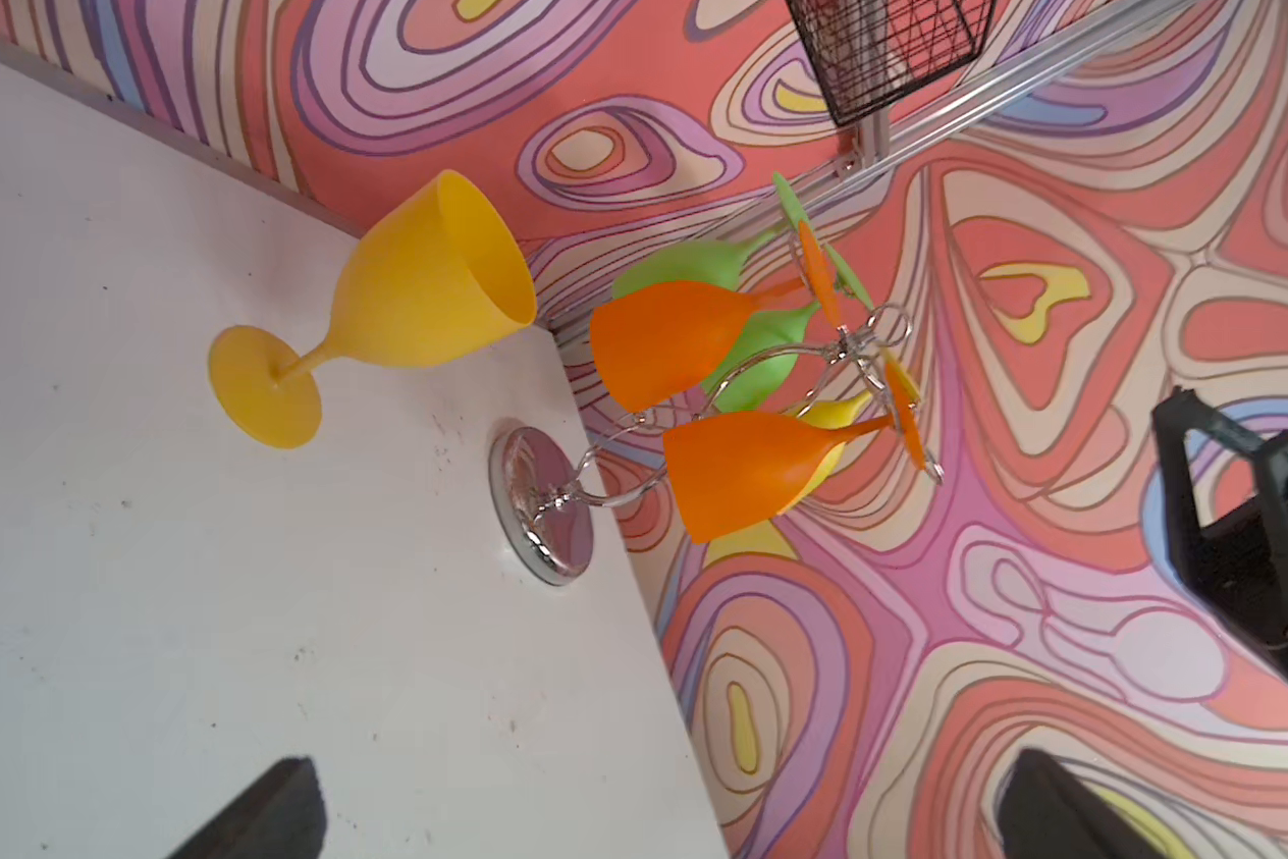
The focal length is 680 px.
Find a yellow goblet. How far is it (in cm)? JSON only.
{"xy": [435, 286], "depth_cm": 34.0}
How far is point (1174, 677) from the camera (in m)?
0.667
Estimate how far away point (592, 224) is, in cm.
77.2
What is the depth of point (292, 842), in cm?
8.8
